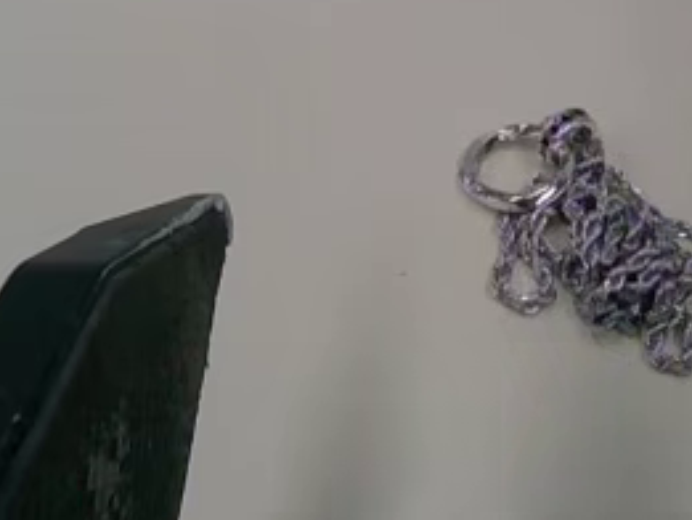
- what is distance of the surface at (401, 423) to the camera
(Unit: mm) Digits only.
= 156
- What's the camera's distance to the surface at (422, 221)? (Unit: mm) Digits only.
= 181
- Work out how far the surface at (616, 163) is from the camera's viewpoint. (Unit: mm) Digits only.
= 187
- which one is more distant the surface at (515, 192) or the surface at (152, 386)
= surface at (515, 192)
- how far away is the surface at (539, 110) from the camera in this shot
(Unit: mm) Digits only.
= 197
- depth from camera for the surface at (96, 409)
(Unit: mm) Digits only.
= 75
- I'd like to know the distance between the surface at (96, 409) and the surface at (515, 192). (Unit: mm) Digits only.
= 120
